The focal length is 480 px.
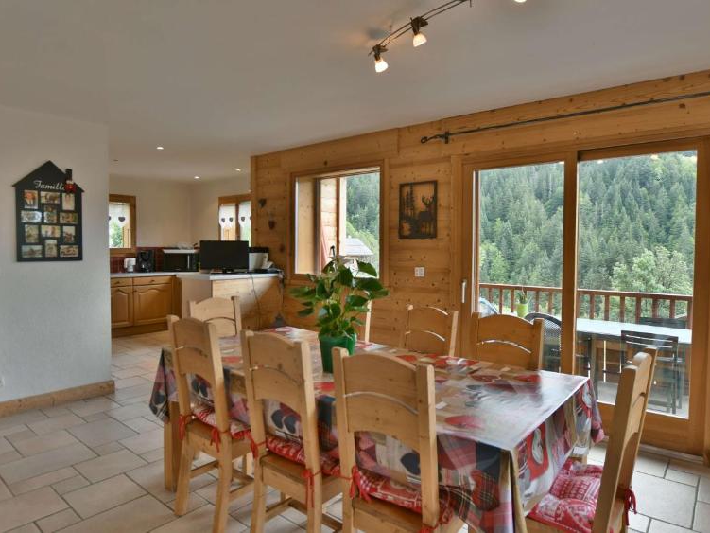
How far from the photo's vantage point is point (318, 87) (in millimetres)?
3414

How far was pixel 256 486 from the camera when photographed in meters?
2.10

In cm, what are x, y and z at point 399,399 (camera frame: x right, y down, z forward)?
(14, 43, 154)

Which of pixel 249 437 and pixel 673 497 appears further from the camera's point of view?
pixel 673 497

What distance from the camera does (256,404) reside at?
203cm

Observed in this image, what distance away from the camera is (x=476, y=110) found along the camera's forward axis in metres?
3.94

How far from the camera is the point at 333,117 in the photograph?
4.25 metres

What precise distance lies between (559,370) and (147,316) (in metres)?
5.85

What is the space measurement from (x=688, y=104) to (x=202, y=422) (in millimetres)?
3479

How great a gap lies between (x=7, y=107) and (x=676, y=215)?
16.7 feet

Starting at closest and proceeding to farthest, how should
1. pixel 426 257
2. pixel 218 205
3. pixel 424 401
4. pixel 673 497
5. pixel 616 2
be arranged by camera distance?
pixel 424 401 < pixel 616 2 < pixel 673 497 < pixel 426 257 < pixel 218 205

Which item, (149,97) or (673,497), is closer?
(673,497)

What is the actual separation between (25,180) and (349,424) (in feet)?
12.3

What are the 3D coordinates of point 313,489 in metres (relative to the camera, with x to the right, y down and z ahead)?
(-0.16, 0.84, 1.82)

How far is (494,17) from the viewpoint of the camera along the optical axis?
235 cm

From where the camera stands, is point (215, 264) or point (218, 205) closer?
point (215, 264)

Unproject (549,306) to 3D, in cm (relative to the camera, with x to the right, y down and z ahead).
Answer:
(154, 31, 379)

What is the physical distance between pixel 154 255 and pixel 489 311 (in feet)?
19.8

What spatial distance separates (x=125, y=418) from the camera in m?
3.88

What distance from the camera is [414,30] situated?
2.33 meters

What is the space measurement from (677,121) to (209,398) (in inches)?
130

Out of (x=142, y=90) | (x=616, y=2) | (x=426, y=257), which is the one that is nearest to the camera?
(x=616, y=2)

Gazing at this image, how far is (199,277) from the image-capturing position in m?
5.65
